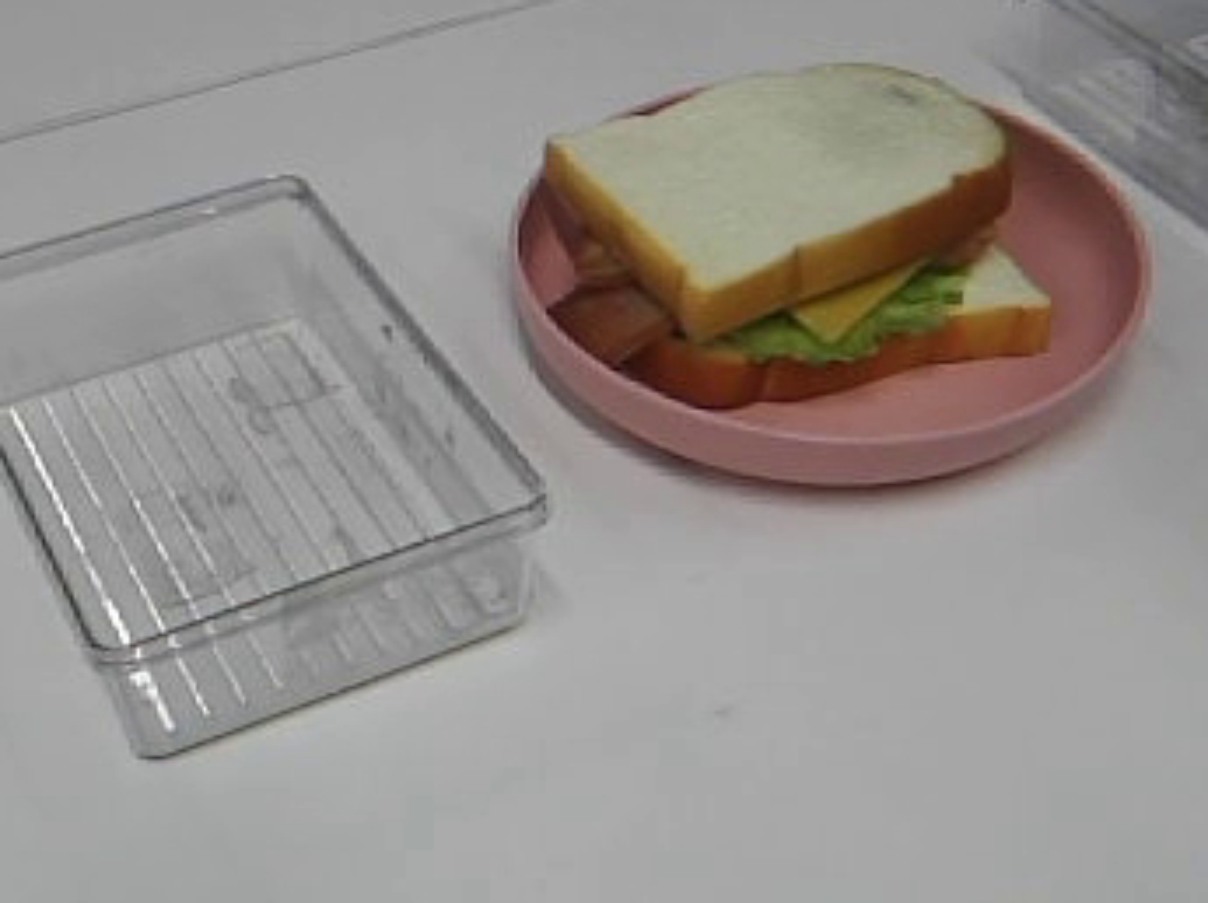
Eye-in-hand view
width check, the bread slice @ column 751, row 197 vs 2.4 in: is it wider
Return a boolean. True
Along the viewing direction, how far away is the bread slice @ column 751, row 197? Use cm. 55.2
